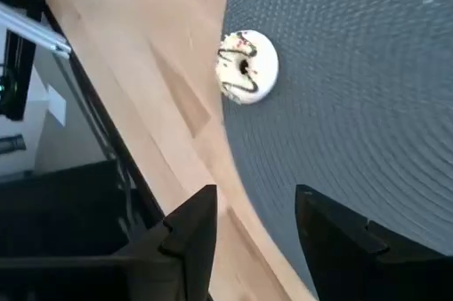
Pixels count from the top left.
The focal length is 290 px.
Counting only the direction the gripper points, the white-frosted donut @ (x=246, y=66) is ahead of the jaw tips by 4.6 inches.
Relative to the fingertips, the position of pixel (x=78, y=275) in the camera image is lower.
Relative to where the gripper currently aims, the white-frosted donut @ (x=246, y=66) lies 0.0 inches left and 1.5 inches up.
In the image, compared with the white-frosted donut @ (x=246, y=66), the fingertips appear lower.
